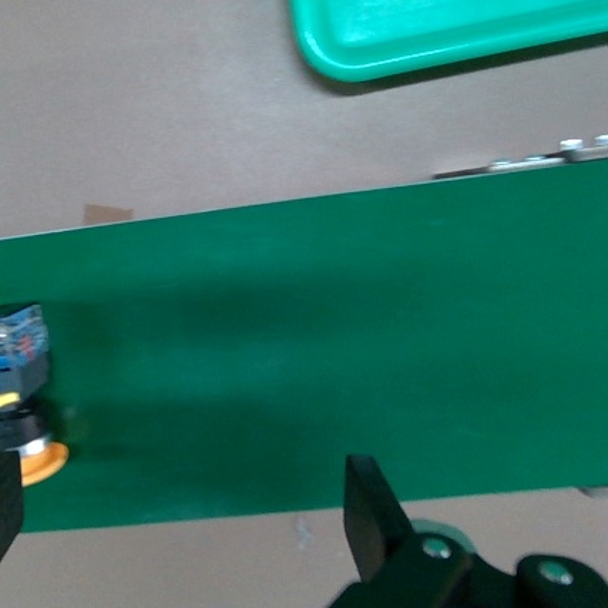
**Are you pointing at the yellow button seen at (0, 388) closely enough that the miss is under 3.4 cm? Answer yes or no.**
No.

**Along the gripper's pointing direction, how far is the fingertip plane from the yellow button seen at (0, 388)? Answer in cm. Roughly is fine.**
Approx. 6 cm.

